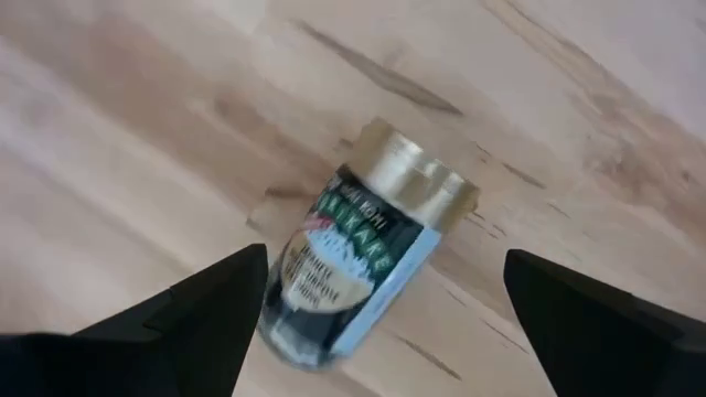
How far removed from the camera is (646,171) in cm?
18.4

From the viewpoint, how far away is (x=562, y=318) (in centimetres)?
8.2

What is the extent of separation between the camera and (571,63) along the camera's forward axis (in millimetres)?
176

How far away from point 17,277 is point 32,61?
0.14m

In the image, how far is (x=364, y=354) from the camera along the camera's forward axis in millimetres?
220

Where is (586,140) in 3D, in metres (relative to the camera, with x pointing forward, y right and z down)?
(0.183, 0.119, -0.031)

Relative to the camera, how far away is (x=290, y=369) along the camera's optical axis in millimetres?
228

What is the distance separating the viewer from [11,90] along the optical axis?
20.2 cm

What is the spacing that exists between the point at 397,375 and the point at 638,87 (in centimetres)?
20.5

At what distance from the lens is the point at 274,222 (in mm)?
206

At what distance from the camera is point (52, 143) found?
0.680 ft

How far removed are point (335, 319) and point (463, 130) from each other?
0.12 meters

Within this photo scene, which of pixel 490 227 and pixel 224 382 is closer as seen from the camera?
pixel 224 382

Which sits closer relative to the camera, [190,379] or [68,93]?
[190,379]

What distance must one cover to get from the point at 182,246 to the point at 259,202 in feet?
0.19

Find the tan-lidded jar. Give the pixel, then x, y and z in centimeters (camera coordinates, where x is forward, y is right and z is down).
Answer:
[353,258], at (13.4, 0.0, 2.1)

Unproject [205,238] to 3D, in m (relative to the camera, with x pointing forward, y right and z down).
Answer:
(0.212, -0.088, 0.022)

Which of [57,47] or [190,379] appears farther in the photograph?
[57,47]
